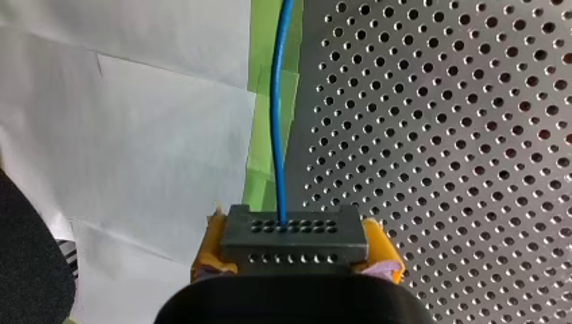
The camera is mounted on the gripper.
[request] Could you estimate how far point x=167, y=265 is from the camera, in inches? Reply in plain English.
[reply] It's 20.8 inches away.
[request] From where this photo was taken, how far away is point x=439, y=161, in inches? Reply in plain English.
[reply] About 14.4 inches.
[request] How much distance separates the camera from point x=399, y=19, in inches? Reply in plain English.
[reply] 13.3 inches or so.
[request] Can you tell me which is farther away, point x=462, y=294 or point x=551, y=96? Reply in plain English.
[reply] Point x=462, y=294 is farther.
